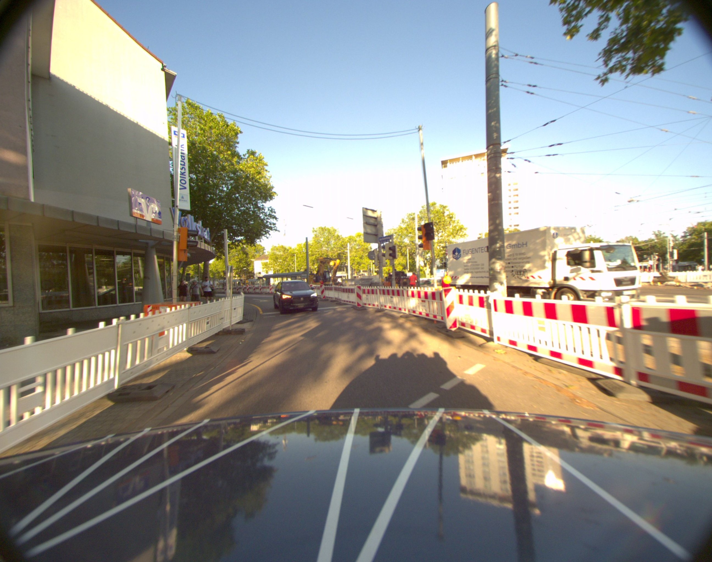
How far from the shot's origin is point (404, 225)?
61.5m

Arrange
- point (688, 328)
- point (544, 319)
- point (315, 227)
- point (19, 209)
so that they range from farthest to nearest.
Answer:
point (315, 227) > point (688, 328) > point (19, 209) > point (544, 319)

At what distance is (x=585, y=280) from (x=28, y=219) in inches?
650

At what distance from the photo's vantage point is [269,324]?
1006cm

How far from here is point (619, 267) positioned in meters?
9.07

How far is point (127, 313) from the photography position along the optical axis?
37.0 ft

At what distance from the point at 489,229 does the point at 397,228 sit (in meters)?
47.5

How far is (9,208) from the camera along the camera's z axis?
209 inches

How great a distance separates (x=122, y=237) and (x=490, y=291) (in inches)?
543

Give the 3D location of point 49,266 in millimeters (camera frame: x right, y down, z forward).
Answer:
(-11318, -622, 9189)

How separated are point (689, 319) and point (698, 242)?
89.3 m

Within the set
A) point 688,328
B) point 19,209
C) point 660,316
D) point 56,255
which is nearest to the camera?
point 19,209

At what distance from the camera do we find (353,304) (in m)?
13.2

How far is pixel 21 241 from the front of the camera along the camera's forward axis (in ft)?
20.7

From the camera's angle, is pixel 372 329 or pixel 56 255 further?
pixel 56 255

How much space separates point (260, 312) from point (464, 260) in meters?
12.1

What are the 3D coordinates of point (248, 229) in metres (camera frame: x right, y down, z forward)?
(-12.12, -6.03, 27.87)

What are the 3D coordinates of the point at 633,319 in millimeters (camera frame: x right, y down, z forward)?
(8751, 1115, 7917)

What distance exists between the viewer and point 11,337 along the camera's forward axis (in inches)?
244

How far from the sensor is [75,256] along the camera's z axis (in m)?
9.84

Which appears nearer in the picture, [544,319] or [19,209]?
[544,319]

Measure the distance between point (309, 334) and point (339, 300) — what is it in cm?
803

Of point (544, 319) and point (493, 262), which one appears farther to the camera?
point (493, 262)
